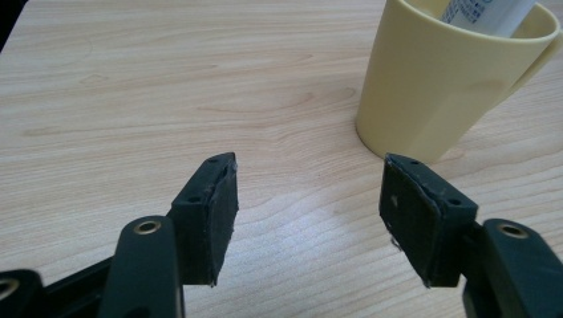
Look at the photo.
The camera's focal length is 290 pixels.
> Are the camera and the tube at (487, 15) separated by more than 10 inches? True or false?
false
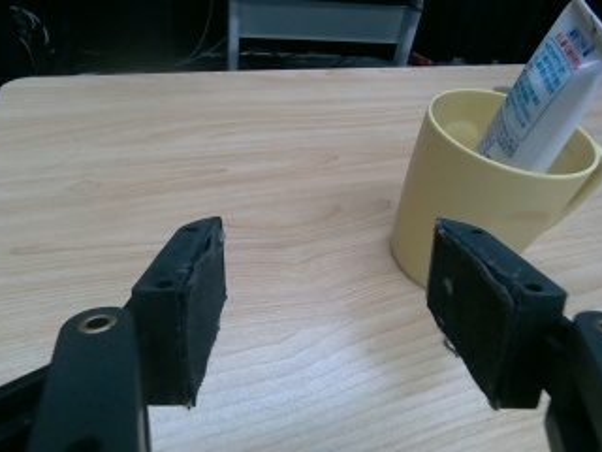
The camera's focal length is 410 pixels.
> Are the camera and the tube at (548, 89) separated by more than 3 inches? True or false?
true
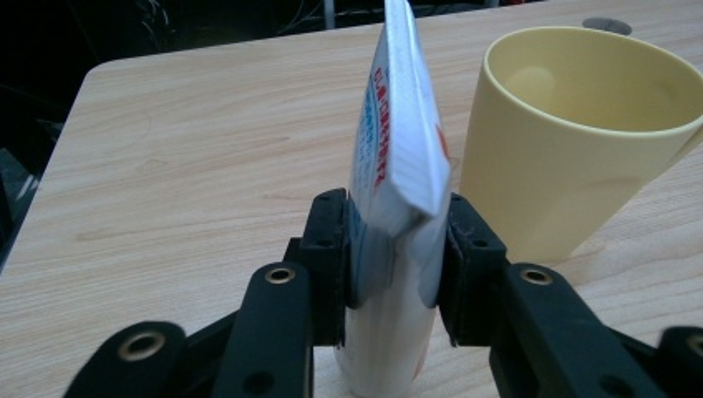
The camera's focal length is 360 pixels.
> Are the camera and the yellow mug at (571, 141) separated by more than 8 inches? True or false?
false
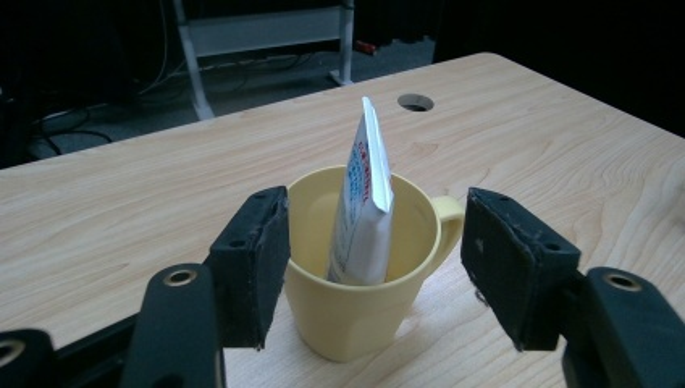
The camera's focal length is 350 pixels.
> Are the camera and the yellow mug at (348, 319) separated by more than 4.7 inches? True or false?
true
